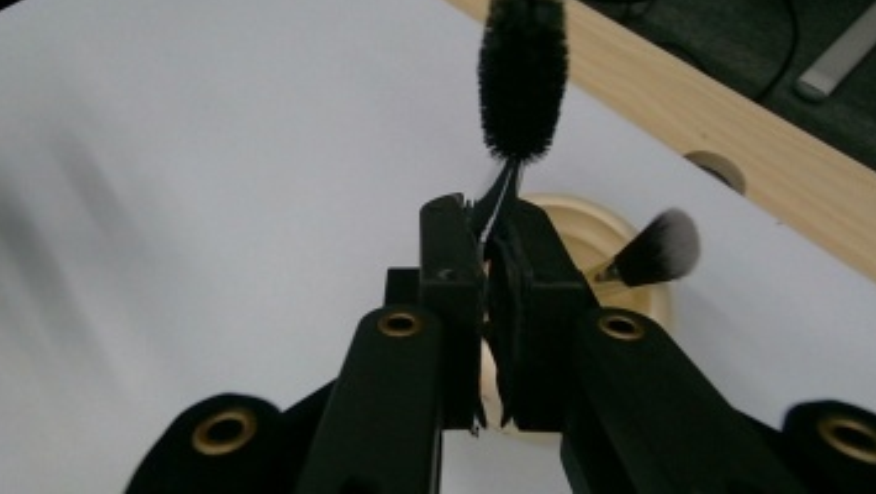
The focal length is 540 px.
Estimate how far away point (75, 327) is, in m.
0.339
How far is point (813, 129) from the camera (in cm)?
111.3
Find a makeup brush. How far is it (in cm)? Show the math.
Location: (655, 260)
Edges: (632, 241), (662, 281)
Apparent size = sqrt((662 - 632)**2 + (281 - 241)**2) = 50 px
True size ~ 1.9 cm
Distance from the camera = focal length * true size / apparent size = 540 * 1.9 / 50 = 20.5 cm
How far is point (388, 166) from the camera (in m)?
0.380
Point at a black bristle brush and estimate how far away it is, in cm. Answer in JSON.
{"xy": [524, 55], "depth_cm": 8.1}
